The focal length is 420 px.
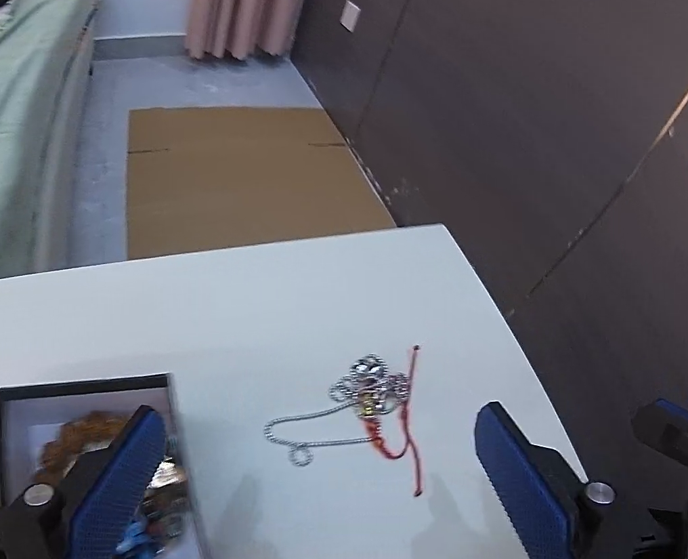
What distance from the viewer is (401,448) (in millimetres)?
279

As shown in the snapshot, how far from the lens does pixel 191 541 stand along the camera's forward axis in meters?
0.198

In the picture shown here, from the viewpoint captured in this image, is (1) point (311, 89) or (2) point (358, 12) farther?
(1) point (311, 89)

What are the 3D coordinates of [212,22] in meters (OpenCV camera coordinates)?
(-0.471, -0.965, 1.290)

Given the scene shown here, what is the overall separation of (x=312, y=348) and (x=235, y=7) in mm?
1494

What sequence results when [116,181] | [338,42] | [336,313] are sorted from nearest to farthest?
[336,313] < [116,181] < [338,42]

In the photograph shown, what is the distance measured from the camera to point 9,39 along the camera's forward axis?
1.615 ft

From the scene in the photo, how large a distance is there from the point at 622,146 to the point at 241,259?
0.609 meters

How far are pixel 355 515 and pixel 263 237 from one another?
0.799 m

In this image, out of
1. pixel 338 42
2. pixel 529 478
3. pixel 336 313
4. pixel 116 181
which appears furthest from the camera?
pixel 338 42

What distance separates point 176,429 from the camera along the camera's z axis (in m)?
0.191

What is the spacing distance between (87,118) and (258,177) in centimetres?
62.3

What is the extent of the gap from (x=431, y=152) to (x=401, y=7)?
0.436 m

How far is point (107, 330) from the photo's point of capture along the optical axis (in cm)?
26.5

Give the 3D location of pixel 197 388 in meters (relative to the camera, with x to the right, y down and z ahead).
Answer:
(-0.099, 0.073, 0.263)

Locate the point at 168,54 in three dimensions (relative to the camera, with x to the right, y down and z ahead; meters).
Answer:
(-0.707, -0.939, 1.433)

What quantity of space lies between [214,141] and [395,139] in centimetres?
52.9

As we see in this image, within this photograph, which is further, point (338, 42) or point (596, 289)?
point (338, 42)

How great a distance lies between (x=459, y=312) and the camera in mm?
375

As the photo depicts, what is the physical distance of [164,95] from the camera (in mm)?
1249

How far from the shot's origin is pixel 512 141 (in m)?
0.750

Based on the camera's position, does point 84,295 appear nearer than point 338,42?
Yes

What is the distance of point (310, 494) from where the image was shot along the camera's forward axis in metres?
0.242
